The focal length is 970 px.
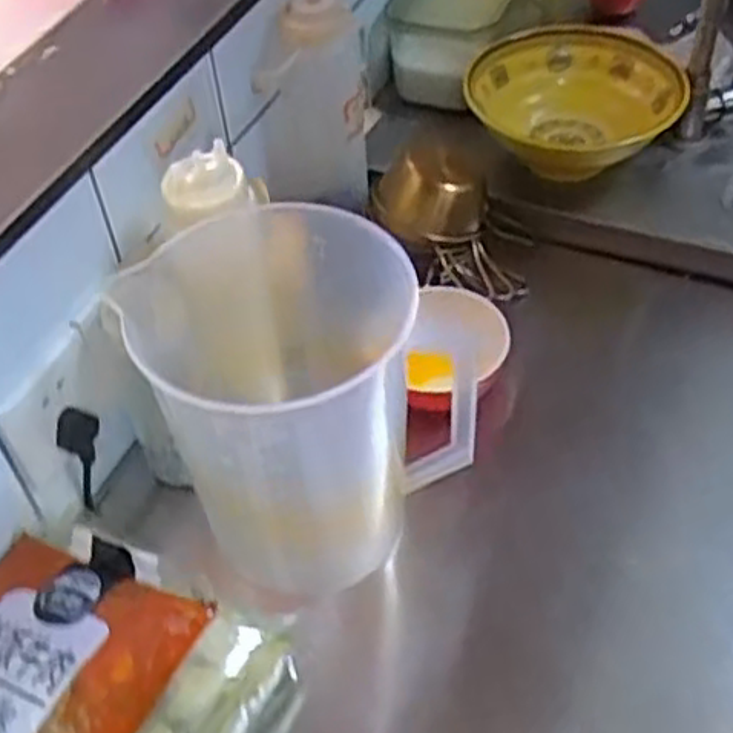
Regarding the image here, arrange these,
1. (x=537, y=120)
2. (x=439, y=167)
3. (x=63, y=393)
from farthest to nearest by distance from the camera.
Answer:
(x=537, y=120)
(x=439, y=167)
(x=63, y=393)

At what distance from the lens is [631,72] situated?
0.908 meters

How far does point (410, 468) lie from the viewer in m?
0.647

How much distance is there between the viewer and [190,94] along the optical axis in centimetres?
70.4

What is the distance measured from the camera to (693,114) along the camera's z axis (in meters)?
0.883

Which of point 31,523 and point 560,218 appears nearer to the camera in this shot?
point 31,523

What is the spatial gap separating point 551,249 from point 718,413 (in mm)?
207

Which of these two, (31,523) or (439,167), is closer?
(31,523)

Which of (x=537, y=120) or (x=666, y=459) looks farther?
(x=537, y=120)

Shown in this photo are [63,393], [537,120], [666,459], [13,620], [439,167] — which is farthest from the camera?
[537,120]

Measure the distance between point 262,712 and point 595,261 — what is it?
19.38 inches

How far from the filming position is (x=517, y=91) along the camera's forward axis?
904 mm

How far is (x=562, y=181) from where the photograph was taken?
88.9 centimetres

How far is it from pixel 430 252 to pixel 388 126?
0.602ft

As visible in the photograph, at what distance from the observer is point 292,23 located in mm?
742

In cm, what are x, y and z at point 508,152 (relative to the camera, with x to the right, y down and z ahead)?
(12.4, -18.8, 87.0)

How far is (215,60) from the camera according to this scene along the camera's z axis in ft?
2.365

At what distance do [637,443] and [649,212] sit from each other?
289 mm

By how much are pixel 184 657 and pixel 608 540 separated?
30.5 centimetres

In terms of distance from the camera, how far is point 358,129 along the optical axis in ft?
2.692

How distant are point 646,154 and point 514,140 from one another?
12.0 centimetres

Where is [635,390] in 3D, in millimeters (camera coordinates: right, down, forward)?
(207, 19, 768)

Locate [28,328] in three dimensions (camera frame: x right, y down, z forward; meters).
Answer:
(-0.270, -0.030, 0.763)
